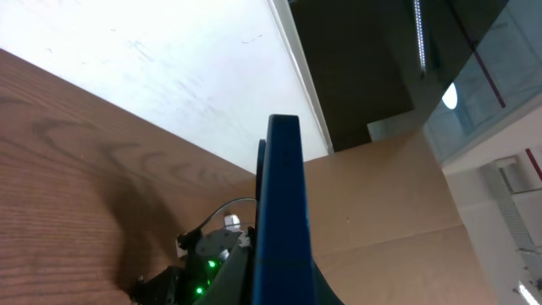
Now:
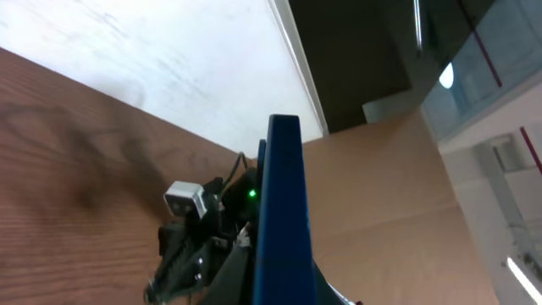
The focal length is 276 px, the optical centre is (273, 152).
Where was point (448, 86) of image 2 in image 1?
[452, 107]
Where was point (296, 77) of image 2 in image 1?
[304, 98]
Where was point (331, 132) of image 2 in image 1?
[336, 150]
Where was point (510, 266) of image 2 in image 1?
[522, 292]
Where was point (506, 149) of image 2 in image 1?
[512, 170]
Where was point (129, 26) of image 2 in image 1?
[155, 52]
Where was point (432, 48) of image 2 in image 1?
[435, 70]
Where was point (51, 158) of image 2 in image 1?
[80, 168]
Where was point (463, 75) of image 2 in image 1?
[467, 97]
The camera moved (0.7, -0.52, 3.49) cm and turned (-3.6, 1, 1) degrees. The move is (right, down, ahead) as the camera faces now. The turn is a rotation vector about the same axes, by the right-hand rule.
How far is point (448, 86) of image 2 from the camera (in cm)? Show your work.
Same point in image 1: (452, 107)
Lens distortion: small
Without the rotation = (452, 107) rotated by (3.6, -1, -1) degrees = (446, 86)
Disparity in x = 446 - 448 = -2 px, too small to triangulate
Estimated depth ~ 312.4 cm
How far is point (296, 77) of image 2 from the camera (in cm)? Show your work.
Same point in image 1: (304, 98)
Lens distortion: small
Without the rotation = (304, 98) rotated by (3.6, -1, -1) degrees = (298, 79)
Disparity in x = 298 - 296 = 2 px, too small to triangulate
Estimated depth ~ 65.5 cm
